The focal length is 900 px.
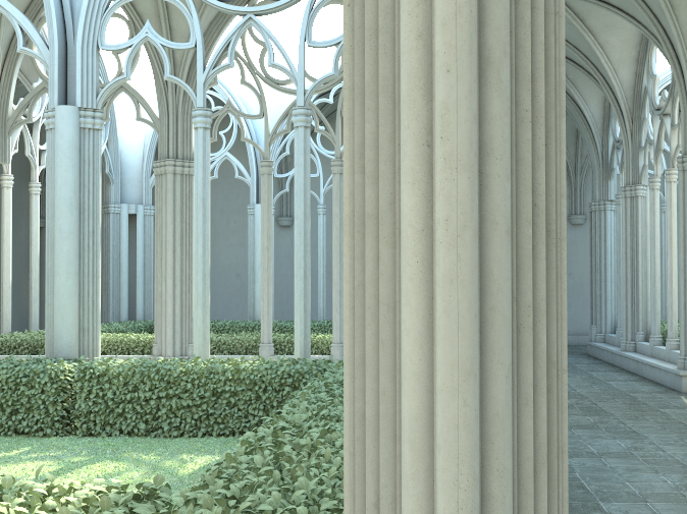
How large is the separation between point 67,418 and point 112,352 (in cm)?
610

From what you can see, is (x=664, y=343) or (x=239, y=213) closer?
(x=664, y=343)

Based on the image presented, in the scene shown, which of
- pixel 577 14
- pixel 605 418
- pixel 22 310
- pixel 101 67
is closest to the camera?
pixel 605 418

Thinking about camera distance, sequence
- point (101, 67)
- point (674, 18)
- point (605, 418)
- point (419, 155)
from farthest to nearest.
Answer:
point (101, 67)
point (674, 18)
point (605, 418)
point (419, 155)

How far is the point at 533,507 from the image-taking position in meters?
2.69

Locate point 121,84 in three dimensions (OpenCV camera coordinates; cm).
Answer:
(-398, -310, 1651)

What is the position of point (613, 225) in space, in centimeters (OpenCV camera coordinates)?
(703, -82, 2331)

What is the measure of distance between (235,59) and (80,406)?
26.0 ft

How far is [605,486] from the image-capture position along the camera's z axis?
7.95 m

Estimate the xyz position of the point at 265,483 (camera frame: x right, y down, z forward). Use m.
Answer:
(-0.36, 1.06, 4.23)

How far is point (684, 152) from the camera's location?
15521 mm

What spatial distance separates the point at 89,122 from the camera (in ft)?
38.2

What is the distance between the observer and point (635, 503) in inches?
287

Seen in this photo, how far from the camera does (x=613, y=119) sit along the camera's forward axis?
22749 mm

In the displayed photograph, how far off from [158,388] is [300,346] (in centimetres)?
183

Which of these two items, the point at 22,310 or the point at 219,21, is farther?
the point at 22,310

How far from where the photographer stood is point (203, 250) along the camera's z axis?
37.7 feet

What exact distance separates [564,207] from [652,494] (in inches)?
221

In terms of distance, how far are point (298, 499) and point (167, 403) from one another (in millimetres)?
7067

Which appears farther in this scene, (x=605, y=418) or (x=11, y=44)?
(x=11, y=44)

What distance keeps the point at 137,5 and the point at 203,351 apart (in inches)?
284

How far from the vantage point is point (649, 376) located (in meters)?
17.3

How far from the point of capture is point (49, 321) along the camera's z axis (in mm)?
11626
